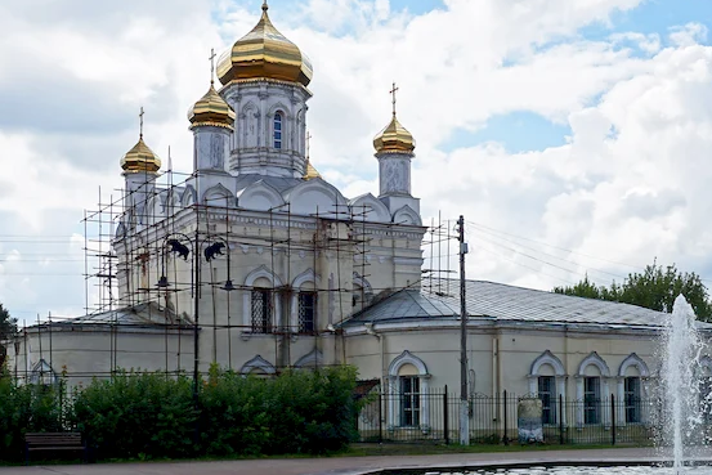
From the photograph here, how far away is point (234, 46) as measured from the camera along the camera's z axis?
3825 cm

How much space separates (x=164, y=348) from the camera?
3315 cm

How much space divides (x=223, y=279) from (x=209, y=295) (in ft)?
2.28

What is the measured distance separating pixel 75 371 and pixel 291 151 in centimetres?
1161

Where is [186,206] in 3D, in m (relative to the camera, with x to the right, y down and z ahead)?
(-5.56, -1.00, 34.58)

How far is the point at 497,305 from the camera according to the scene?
3420 centimetres

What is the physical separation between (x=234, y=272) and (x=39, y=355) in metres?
6.64

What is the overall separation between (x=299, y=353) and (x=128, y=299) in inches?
298

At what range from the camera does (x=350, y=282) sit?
36.8m

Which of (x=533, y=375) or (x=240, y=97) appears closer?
(x=533, y=375)

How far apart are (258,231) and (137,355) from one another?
5.86 m

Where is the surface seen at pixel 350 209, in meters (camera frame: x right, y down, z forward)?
(-0.18, -0.98, 36.87)

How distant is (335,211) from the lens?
36135mm

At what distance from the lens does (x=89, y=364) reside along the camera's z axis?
32.0m

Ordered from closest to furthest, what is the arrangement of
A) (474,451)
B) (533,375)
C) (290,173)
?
(474,451) < (533,375) < (290,173)

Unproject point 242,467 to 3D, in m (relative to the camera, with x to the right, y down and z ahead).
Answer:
(-2.30, 4.68, 21.11)

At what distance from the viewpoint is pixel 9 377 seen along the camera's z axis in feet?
80.0

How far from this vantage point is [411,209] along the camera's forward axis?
128ft

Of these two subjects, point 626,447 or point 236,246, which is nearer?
point 626,447

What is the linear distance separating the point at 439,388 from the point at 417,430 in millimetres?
1564

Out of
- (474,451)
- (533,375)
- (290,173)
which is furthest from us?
(290,173)

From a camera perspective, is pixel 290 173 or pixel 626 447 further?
pixel 290 173

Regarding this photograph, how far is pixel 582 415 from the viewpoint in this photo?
3318 centimetres
